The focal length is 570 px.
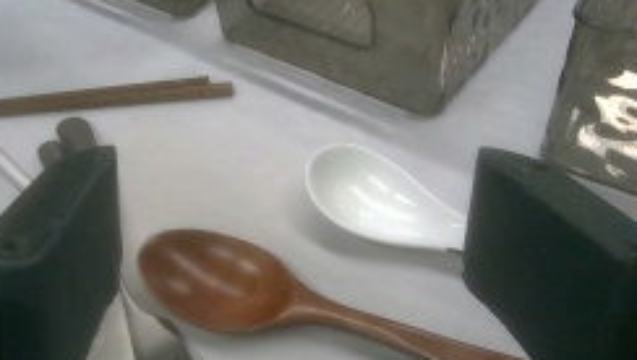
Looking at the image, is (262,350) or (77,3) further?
(77,3)

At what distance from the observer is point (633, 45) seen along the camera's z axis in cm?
21.0

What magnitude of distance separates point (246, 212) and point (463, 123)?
0.117 metres

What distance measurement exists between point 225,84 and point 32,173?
0.117 meters

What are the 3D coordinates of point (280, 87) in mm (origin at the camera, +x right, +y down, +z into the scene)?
(-22, -53, 321)

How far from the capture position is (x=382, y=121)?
0.298 meters

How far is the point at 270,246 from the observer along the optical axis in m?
0.250

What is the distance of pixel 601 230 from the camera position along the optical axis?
3.09 inches

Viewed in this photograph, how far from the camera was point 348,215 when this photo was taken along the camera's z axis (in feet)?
0.797

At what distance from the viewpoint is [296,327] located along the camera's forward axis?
224mm

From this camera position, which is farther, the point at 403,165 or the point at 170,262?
the point at 403,165

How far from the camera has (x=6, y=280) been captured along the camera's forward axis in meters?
0.061

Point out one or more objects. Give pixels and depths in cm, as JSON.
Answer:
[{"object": "white ceramic spoon", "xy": [374, 194], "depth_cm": 25.1}, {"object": "wooden spoon", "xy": [212, 283], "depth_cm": 21.7}]

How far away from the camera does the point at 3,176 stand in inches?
11.29

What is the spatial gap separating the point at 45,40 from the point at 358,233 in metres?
0.275

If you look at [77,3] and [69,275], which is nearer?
[69,275]

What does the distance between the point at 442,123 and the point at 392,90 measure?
30mm

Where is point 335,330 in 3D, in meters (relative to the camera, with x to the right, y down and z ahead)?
(0.006, 0.057, 0.223)
